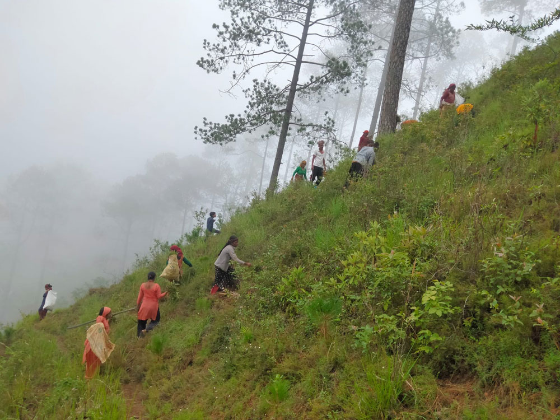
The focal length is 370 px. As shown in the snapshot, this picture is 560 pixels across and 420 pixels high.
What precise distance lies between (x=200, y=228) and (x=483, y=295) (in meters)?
9.74

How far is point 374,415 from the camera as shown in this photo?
2.80 m

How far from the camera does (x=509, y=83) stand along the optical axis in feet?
28.9

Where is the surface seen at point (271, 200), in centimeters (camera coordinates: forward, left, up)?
(1071, 25, 29)

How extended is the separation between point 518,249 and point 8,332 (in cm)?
1028

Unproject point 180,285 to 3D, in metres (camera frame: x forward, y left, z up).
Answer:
(8.52, 2.31, -1.74)

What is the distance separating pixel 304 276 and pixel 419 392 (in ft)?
8.21

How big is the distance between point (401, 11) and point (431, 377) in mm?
10226

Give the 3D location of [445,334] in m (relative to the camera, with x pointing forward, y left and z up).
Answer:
(3.16, -1.42, -1.06)

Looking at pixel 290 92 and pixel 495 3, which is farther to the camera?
pixel 495 3

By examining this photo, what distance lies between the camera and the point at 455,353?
3.04 m

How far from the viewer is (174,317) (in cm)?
728

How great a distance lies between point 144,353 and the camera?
244 inches

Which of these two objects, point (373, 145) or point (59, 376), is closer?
point (59, 376)

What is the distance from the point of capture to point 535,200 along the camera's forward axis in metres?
4.25

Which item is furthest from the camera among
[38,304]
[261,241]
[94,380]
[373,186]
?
[38,304]

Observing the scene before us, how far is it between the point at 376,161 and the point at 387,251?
459cm

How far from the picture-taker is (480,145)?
6.53 meters

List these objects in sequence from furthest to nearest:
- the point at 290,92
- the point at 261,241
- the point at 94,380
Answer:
1. the point at 290,92
2. the point at 261,241
3. the point at 94,380

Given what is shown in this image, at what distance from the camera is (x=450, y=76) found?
147 ft

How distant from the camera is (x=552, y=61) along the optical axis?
26.8ft

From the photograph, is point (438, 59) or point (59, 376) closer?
point (59, 376)

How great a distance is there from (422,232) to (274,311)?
2252 millimetres
